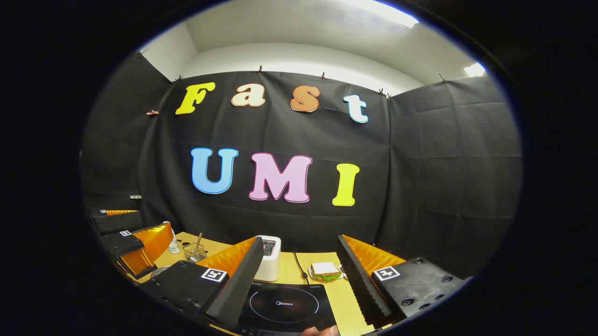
Camera distance of pixel [381, 129]?
A: 40.2 inches B: 27.0 inches

A

Less than 70 inches between the lens and pixel [329, 127]?
A: No B: Yes

B

Guess how far pixel [169, 169] is from the lens.
A: 17.3 inches B: 10.5 inches C: 6.4 inches D: 28.4 inches

D

Tell me if pixel [294, 280] is beyond 31 inches from the camera.
A: Yes B: No

B

I want to know how far pixel [318, 265] is from the camera.
A: 12.3 inches B: 7.0 inches C: 21.5 inches D: 4.0 inches

C

depth from camera for pixel [241, 202]
A: 34.0 inches B: 19.6 inches

A

Estimate the distance that separates pixel [294, 280] and pixel [318, 265].
A: 5.4 inches B: 0.6 inches C: 2.6 inches D: 1.3 inches

A

